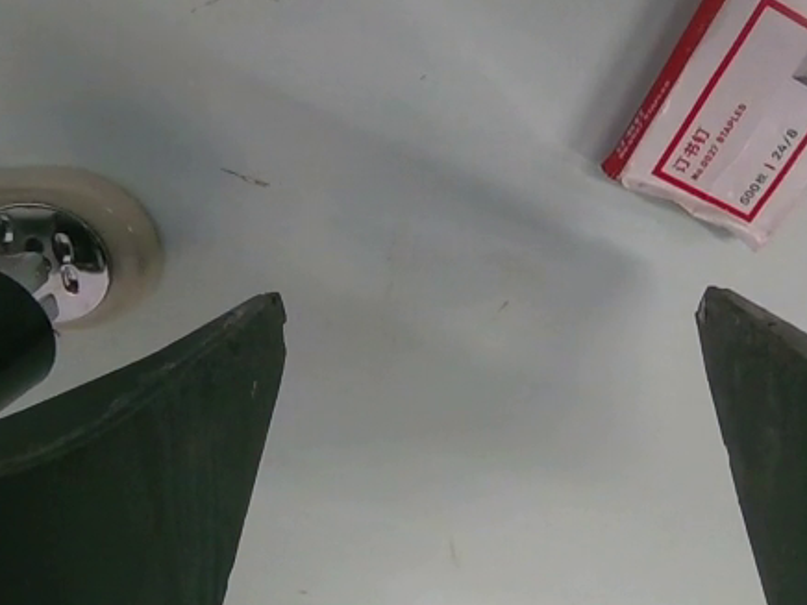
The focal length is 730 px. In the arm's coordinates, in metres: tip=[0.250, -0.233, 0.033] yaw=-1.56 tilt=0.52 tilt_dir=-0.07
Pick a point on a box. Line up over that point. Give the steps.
Box: at (770, 65)
Where the gripper would land: (494, 246)
Offset right in the image: about 0.057 m
Offset up in the image: about 0.044 m
Image right, in the arm's axes = (cos(yaw), sin(yaw)) = (cos(-1.56), sin(-1.56)) = (0.011, -1.000)
Image up, in the arm's axes = (-sin(yaw), cos(yaw)) = (1.000, 0.011)
Move = offset right * image right + offset up * image up = 0.057 * (0.011, -1.000) + 0.044 * (1.000, 0.011) = (0.045, -0.057) m
Target = tip + move = (0.250, -0.233) + (0.045, -0.057) = (0.295, -0.290) m
Length of the move = sqrt(0.045^2 + (-0.057)^2) = 0.073 m
Lined up to begin with (within 0.02 m)? 0.073 >= 0.02, so no
